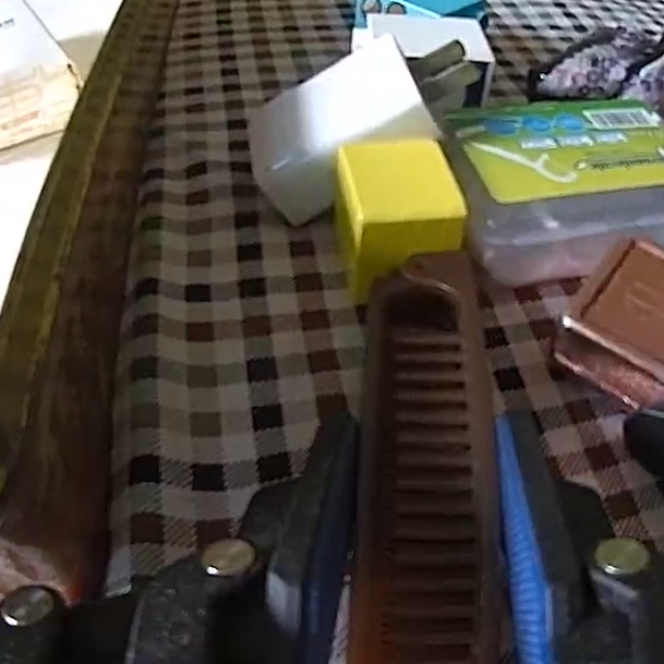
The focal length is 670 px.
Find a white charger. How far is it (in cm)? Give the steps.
Pixel: (336, 134)
Endpoints: (254, 178), (411, 74)
Span in the image = √((411 − 254)² + (178 − 74)²) = 188 px
Physical span ≈ 4.7 cm
Depth = focal length × physical span / span in the image = 670 × 4.7 / 188 = 16.8 cm
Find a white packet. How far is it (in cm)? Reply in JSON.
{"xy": [3, 74], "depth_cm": 16.3}
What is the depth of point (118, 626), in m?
0.069
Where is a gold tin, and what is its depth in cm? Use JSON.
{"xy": [41, 281], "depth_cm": 9.3}
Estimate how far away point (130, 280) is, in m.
0.153
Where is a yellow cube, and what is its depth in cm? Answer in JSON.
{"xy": [401, 210], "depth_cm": 14.4}
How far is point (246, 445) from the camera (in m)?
0.128
